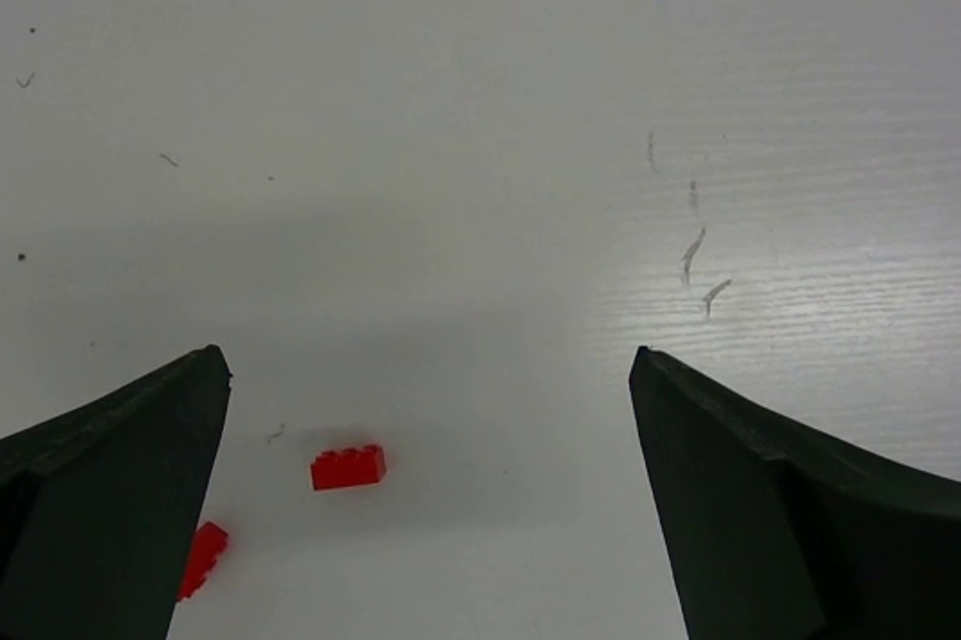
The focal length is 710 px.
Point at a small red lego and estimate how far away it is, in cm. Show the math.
Location: (348, 467)
Edge pixels: (310, 473), (385, 462)
Size in pixels = sqrt((385 - 310)^2 + (473 - 462)^2) = 76 px
Physical size: about 2.7 cm
Distance from the camera = focal length * physical size / size in pixels = 710 * 2.7 / 76 = 25.2 cm
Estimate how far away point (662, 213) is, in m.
0.257
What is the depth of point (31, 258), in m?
0.275
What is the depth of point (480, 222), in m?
0.262
